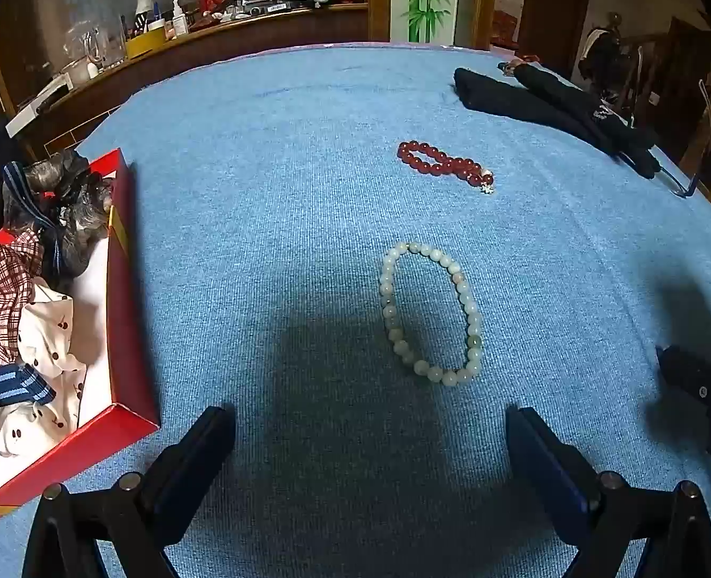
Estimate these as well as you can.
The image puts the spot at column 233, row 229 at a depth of eighteen centimetres.
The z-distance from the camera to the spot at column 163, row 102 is thirty-seven centimetres.
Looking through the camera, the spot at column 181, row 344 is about thirteen centimetres away.
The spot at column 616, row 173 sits twenty-three centimetres from the camera.
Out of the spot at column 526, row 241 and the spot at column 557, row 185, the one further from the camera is the spot at column 557, row 185.
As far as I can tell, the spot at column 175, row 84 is forty-four centimetres from the camera.
